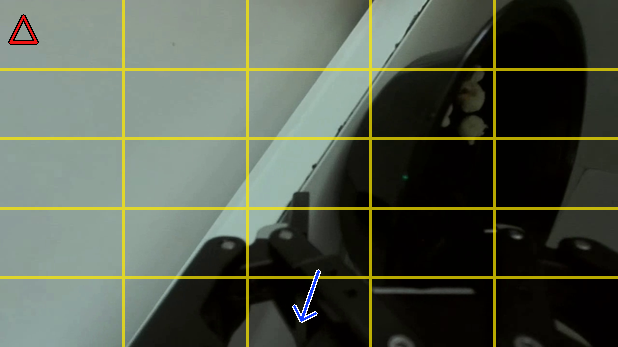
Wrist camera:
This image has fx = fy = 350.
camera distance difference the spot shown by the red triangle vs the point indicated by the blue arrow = 27 mm
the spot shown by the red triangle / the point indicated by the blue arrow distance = 143 mm
